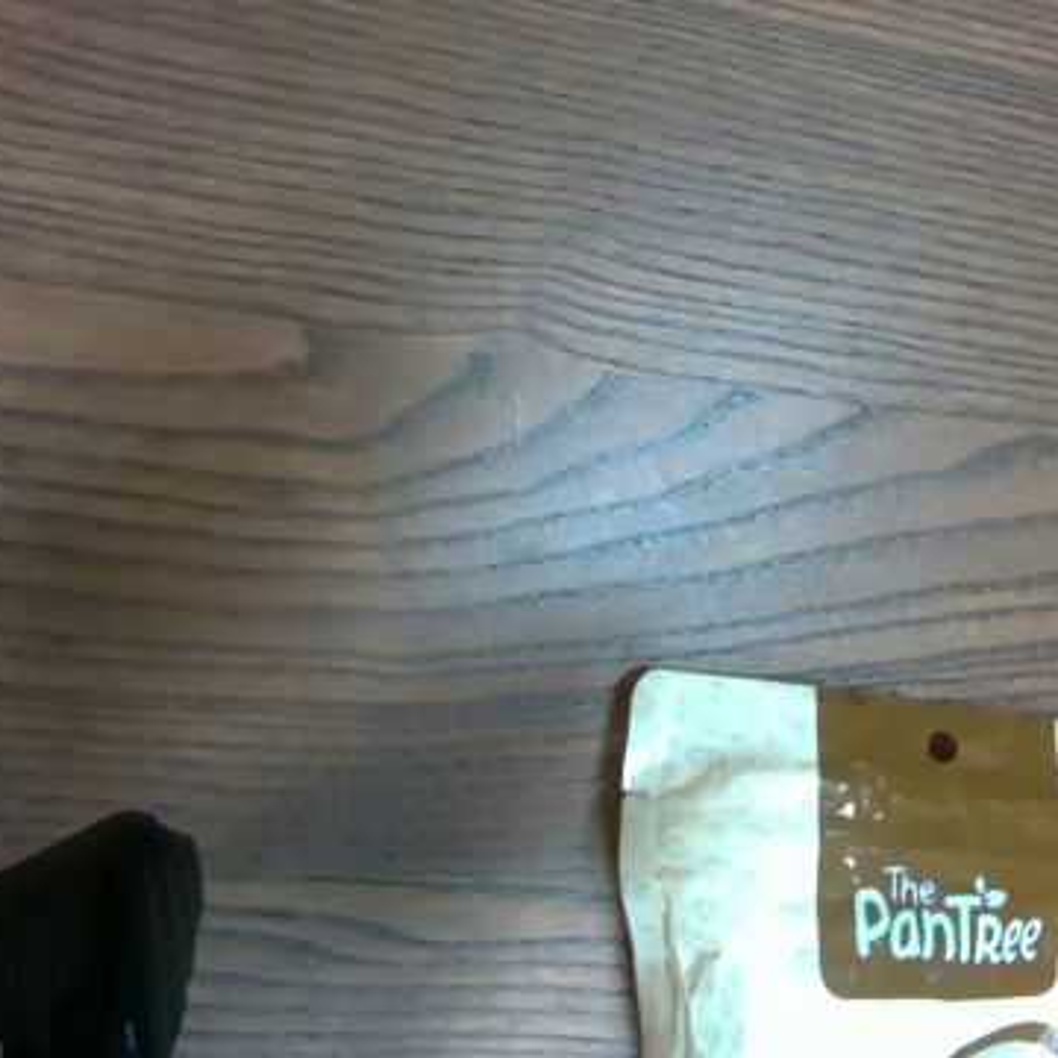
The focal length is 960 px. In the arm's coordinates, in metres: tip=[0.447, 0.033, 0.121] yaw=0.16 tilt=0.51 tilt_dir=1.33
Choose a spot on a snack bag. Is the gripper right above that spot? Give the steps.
Snack bag: at (868, 839)
Going straight down, the gripper lands at: (520, 681)
Error right in the image: about 0.077 m
Error up in the image: about -0.034 m
Image right, in the arm's axes = (cos(yaw), sin(yaw)) = (cos(0.16), sin(0.16)) = (0.987, 0.159)
Image up, in the arm's axes = (-sin(yaw), cos(yaw)) = (-0.159, 0.987)
Move = error right * image right + error up * image up = 0.077 * (0.987, 0.159) + (-0.034) * (-0.159, 0.987) = (0.081, -0.021) m
New position = tip + move = (0.447, 0.033) + (0.081, -0.021) = (0.528, 0.012) m
Distance to move = sqrt(0.081^2 + (-0.021)^2) = 0.084 m
Lined up (within 0.02 m)? 0.084 >= 0.02, so no
